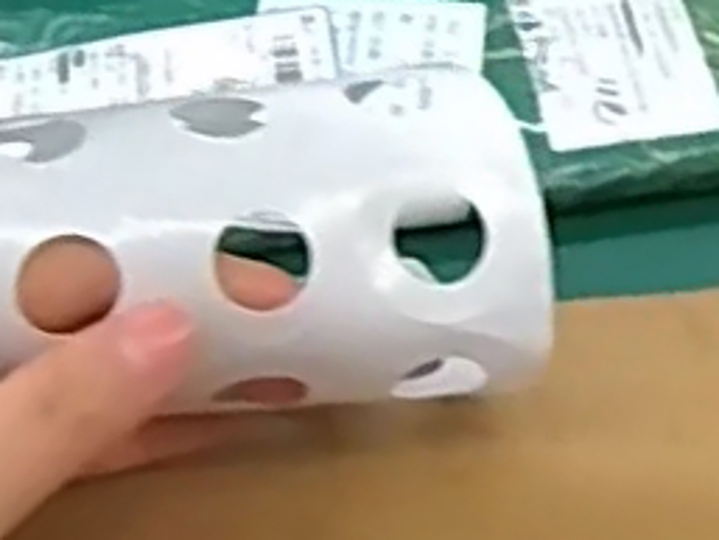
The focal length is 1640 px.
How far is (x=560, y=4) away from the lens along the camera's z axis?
1.914 ft

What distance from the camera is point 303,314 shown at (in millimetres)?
293

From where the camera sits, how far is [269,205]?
0.973 ft

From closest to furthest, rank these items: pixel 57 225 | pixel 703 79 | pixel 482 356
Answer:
pixel 57 225 < pixel 482 356 < pixel 703 79

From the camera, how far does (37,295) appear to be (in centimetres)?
27.8

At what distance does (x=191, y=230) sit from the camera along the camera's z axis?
0.947ft

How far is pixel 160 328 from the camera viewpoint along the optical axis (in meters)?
0.280

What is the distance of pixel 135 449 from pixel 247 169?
65 mm

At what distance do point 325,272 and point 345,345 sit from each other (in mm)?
14

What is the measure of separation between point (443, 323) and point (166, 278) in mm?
53

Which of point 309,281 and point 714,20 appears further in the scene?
point 714,20

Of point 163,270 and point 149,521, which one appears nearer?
point 163,270

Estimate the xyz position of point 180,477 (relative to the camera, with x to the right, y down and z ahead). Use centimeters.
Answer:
(-3.6, 4.1, 32.9)

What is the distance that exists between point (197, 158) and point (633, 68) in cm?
30.0

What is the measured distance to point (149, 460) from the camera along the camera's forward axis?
1.080ft

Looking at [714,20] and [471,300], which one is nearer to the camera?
[471,300]

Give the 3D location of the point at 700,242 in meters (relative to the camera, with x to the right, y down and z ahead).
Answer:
(0.119, -0.010, 0.579)

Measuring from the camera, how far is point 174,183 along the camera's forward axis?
0.963ft

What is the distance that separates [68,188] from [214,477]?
0.241ft

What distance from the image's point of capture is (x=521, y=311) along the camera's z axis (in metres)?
0.307

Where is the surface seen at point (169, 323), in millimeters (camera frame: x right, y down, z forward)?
(-33, 9, 282)

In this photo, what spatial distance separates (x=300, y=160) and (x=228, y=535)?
7.5cm

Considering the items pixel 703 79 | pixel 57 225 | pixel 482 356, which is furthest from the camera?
pixel 703 79
